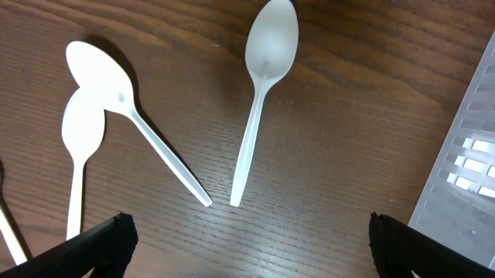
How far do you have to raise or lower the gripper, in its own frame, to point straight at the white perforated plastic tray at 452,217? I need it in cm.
The gripper's vertical error to the white perforated plastic tray at 452,217, expressed in its own frame, is 5.4 centimetres down.
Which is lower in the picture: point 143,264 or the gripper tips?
Point 143,264 is lower in the picture.
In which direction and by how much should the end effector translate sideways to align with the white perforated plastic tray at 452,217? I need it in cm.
14.4 centimetres to the right to line up with the white perforated plastic tray at 452,217.
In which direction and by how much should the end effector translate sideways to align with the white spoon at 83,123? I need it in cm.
14.3 centimetres to the left to line up with the white spoon at 83,123.
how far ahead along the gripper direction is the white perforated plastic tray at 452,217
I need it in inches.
Roughly 2.5 inches.
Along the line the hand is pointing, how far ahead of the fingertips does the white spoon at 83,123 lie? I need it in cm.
12.7 centimetres more.
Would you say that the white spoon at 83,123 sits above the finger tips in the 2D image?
Yes.
